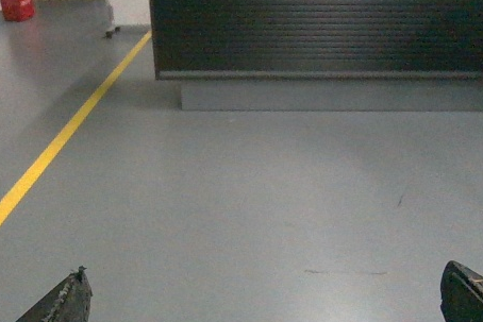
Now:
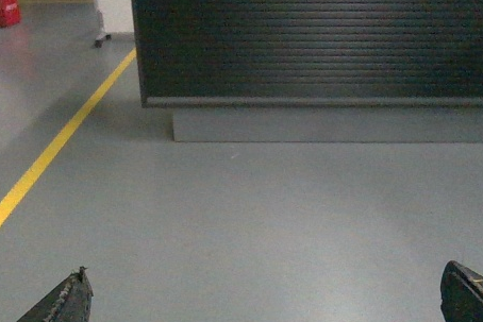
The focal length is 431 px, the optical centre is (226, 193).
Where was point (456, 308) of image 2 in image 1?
on the gripper
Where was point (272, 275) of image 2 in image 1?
[268, 220]
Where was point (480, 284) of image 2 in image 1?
on the gripper
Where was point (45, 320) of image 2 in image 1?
on the gripper
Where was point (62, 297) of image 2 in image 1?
on the gripper
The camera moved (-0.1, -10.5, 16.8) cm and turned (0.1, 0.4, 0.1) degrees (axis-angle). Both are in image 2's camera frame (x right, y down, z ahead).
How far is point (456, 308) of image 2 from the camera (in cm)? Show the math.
Match in image 1: it moves with the camera, so can't triangulate
Depth by eye ≈ 8.9 cm
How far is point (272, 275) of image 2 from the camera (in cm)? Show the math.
Match in image 1: (268, 220)
Lens distortion: small
With the camera's turn undone = (268, 220) rotated by (-0.1, -0.4, -0.1) degrees = (265, 221)
Disparity in y = 221 − 275 = -54 px
Pixels from centre = 221 − 193 = 28 px
Depth = (focal length × move down − pixels from centre × move ahead) / disparity = (431 × (-10.5) − 28 × 16.8) / (-54) = (-4525.5 − 470.4) / (-54) = -4995.9 / (-54) = 92.5 cm
